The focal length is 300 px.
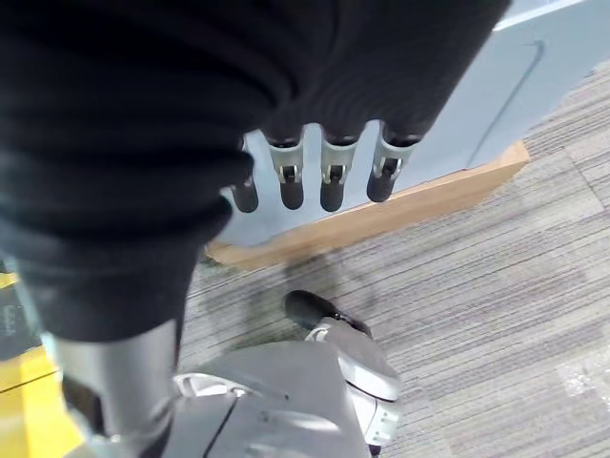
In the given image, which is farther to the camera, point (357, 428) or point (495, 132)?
point (495, 132)

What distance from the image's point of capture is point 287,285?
24.49 inches

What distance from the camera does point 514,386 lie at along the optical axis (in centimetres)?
51.9

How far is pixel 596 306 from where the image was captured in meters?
0.514

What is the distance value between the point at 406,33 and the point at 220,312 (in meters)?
0.605

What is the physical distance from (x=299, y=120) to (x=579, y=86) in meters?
0.803

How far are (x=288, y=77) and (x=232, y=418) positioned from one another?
14.6 centimetres

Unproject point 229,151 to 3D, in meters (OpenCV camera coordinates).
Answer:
(-0.013, -0.020, 0.065)

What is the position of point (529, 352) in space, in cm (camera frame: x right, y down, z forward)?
(42.3, 19.1, 52.5)

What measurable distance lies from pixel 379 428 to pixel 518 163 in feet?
1.355

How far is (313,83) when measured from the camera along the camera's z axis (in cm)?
7.8

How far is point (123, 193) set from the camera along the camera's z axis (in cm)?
5.1

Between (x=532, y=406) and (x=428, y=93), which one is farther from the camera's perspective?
(x=532, y=406)

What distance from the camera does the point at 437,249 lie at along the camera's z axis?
59.4cm

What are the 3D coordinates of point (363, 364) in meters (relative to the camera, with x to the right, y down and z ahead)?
(0.078, 0.126, 0.313)

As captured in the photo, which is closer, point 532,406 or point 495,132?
point 495,132

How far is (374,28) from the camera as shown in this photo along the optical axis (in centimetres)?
6.4

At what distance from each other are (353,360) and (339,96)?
11.32 inches

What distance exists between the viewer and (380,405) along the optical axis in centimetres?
29.7

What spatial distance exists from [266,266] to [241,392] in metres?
0.469

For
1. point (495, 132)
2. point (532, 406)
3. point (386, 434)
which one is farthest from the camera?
point (532, 406)

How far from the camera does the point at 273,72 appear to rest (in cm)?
6.3

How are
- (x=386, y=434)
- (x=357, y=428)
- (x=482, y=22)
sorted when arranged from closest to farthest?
1. (x=482, y=22)
2. (x=357, y=428)
3. (x=386, y=434)
